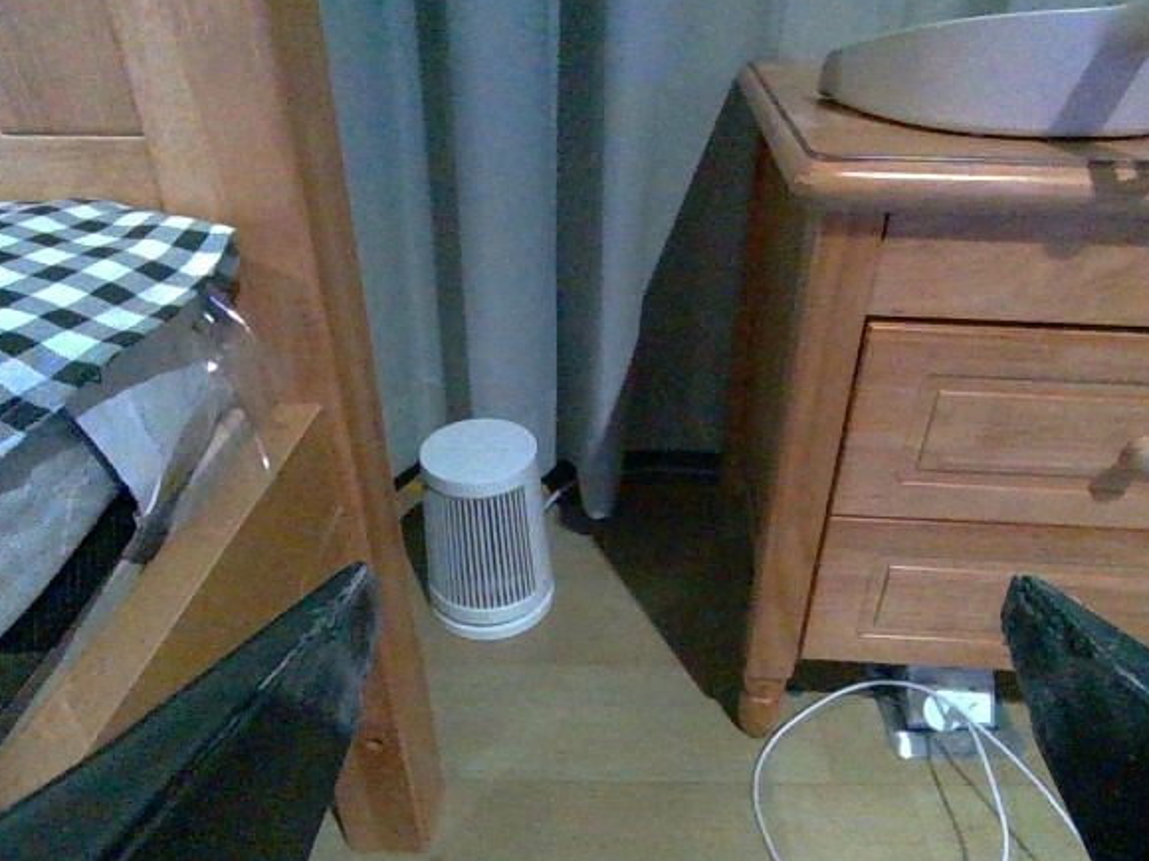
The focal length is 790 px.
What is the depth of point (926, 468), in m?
0.532
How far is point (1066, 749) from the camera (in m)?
0.088
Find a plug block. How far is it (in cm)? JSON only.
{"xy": [943, 715], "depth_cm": 72.5}
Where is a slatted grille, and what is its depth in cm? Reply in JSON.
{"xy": [484, 529], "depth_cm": 77.1}
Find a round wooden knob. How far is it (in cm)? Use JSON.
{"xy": [1146, 458], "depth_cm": 49.9}
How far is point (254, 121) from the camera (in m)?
0.328
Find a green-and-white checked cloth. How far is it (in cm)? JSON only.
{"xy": [86, 284], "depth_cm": 29.1}
